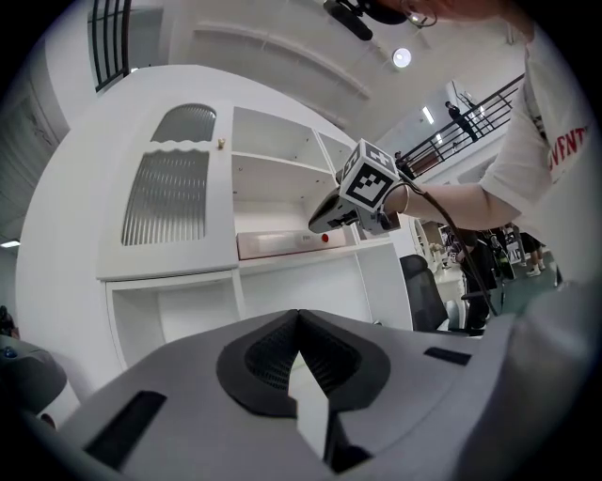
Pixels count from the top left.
Prompt: Compute the depth of the point near column 282, row 244 in camera coordinates. A rough figure will do.
Response: About 32 cm

Prompt: Say how far the surface at column 343, row 321 is from the point near column 282, row 244. A rough figure will do.
Response: About 25 cm

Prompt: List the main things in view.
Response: White cabinet, gripper jaws, marker cube, person's arm, office chair, railing

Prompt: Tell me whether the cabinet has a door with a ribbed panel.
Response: Yes, it does.

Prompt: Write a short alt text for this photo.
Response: A fisheye view past gripper jaws shows a person holding a device with a marker cube in front of a white cabinet.

